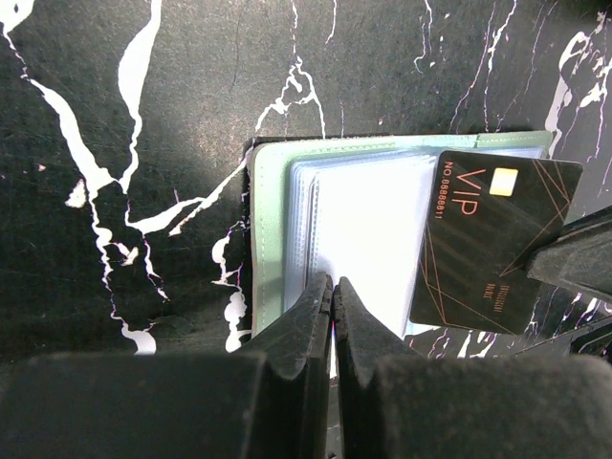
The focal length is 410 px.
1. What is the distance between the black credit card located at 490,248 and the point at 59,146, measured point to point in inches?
6.0
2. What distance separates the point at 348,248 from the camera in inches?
6.0
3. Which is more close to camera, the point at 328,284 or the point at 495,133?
point at 328,284
